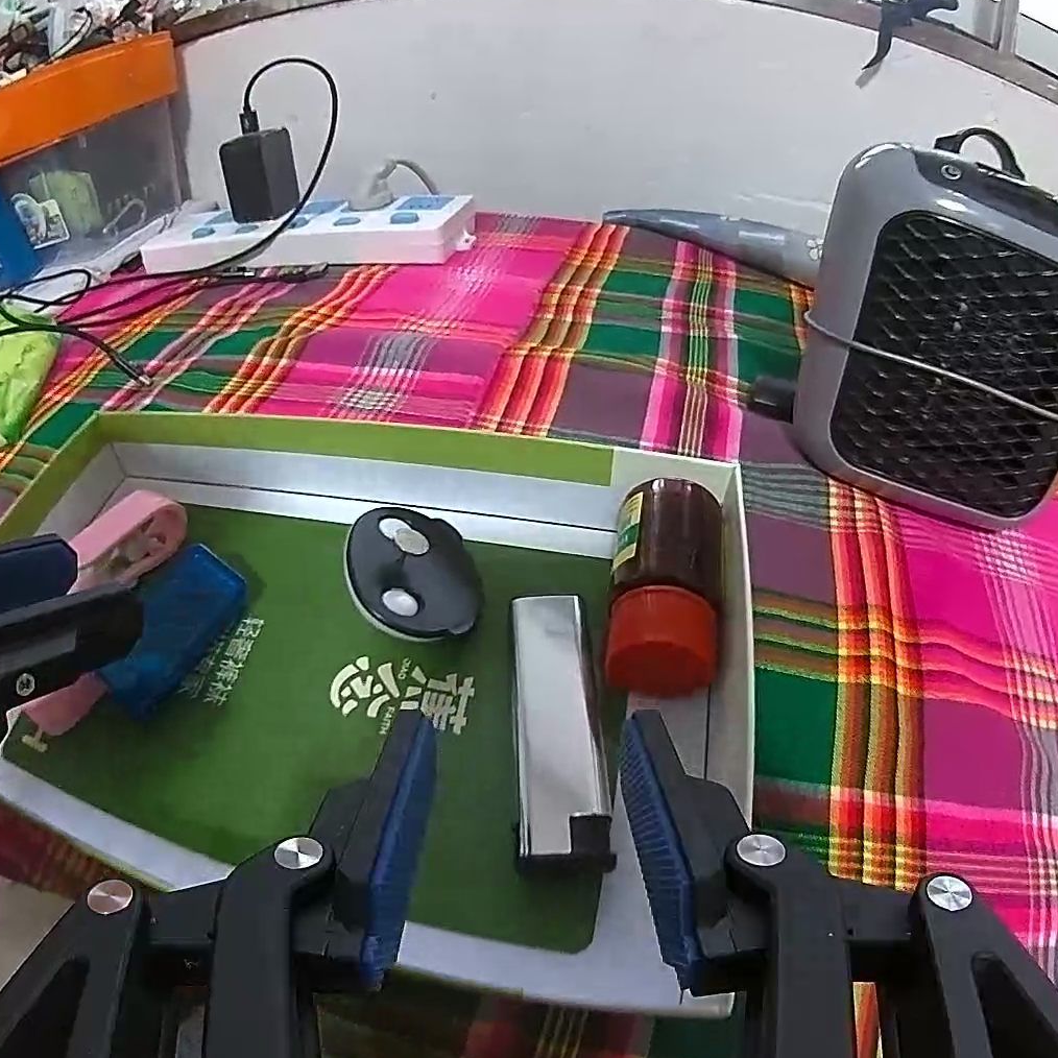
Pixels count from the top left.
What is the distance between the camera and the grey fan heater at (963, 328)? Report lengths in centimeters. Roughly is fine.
16 cm
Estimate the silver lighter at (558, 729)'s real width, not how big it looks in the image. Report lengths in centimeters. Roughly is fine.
2 cm
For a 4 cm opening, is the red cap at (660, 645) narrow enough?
Yep
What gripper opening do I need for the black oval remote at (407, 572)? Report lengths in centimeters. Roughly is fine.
4 cm
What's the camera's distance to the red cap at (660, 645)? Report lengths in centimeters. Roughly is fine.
15 cm
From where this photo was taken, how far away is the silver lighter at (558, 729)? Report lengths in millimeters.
153 mm
